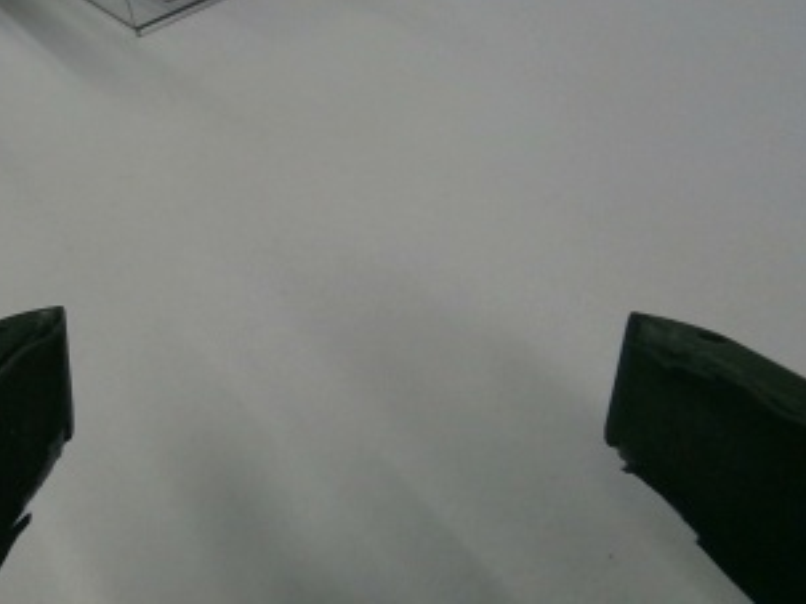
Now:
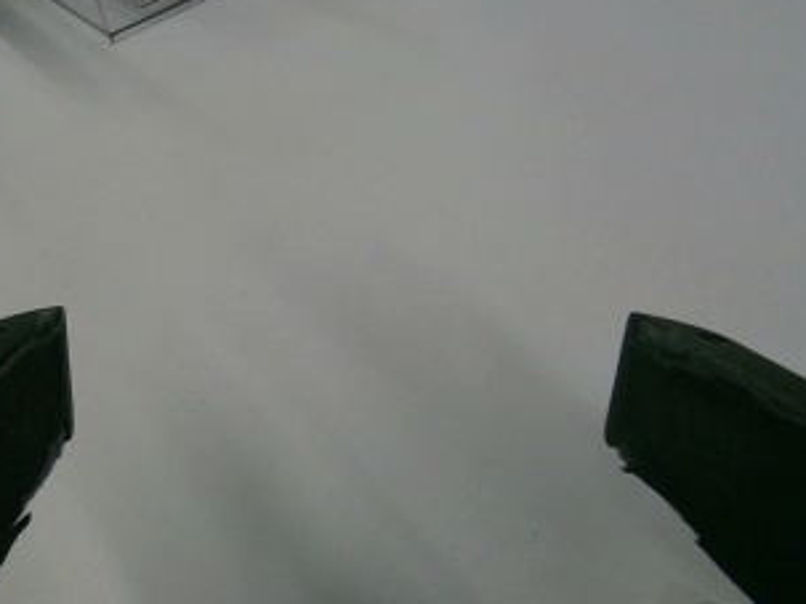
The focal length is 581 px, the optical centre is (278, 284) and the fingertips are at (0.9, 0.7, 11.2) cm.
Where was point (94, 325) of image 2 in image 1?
[101, 324]
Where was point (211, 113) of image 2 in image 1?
[240, 107]
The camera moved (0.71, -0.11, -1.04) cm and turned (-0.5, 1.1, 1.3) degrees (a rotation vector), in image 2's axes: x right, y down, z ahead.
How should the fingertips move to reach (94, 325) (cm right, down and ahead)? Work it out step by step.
Match in image 1: (101, 324)
Lens distortion: small
With the camera's turn undone = (101, 324) rotated by (0.5, -1.1, -1.3) degrees = (90, 323)
Shift in x = 90 - 94 = -4 px, too small to triangulate
Depth ≈ 19.3 cm
Right of the camera = (x - centre x) * depth / focal length = (94 - 278) * 19.3 / 581 = -6.1 cm
Down from the camera = (y - centre y) * depth / focal length = (325 - 284) * 19.3 / 581 = 1.4 cm
Offset = (right, down, depth) - fingertips = (-6.1, 1.4, 19.3) - (0.9, 0.7, 11.2) = (-7.0, 0.7, 8.1) cm
If I closed now, would that point be between the fingertips? no
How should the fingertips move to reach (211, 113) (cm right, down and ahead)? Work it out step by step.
Match in image 1: (240, 107)
Lens distortion: small
With the camera's turn undone = (240, 107) rotated by (0.5, -1.1, -1.3) degrees = (225, 102)
Shift in x = 225 - 211 = 14 px
Pixels from centre = 225 - 278 = -53 px
Depth = (focal length * move right - pixels from centre * move ahead) / shift = (581 * 0.71 - (-53) * (-1.04)) / 14 = (412.51 - 55.12) / 14 = 357.39 / 14 = 25.5 cm
Right of the camera = (x - centre x) * depth / focal length = (211 - 278) * 25.5 / 581 = -2.9 cm
Down from the camera = (y - centre y) * depth / focal length = (113 - 284) * 25.5 / 581 = -7.5 cm
Offset = (right, down, depth) - fingertips = (-2.9, -7.5, 25.5) - (0.9, 0.7, 11.2) = (-3.8, -8.2, 14.3) cm
If I closed now, would that point be between the fingertips? no
